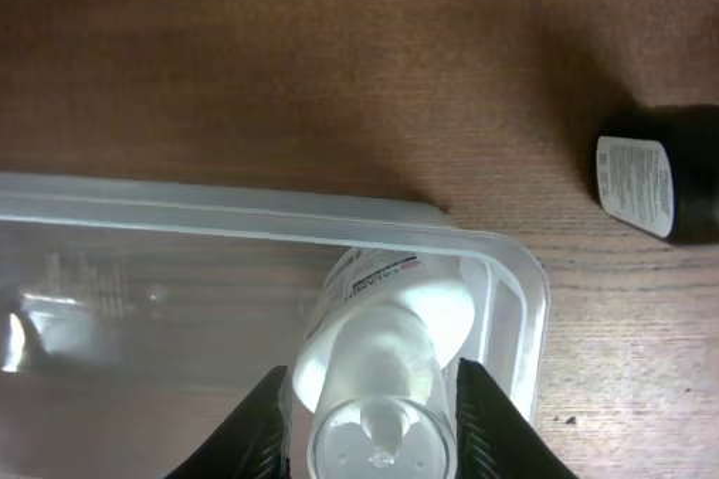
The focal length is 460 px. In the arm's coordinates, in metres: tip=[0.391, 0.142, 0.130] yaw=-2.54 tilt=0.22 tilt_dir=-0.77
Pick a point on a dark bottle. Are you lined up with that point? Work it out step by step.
Dark bottle: at (680, 182)
Spot straight below the gripper: (355, 391)
Gap right in the image ≈ 0.103 m
Gap up in the image ≈ 0.036 m
Image right, in the arm's axes = (cos(yaw), sin(yaw)) = (cos(-2.54), sin(-2.54)) = (-0.824, -0.566)
Image up, in the arm's axes = (-sin(yaw), cos(yaw)) = (0.566, -0.824)
Move = gap right × image right + gap up × image up = 0.103 × (-0.824, -0.566) + 0.036 × (0.566, -0.824) = (-0.064, -0.088) m
Goal = tip + move = (0.391, 0.142) + (-0.064, -0.088) = (0.327, 0.054) m
Length of the move = √((-0.064)² + (-0.088)²) = 0.109 m
Lined up (within 0.02 m)? 0.109 ≥ 0.02, so no
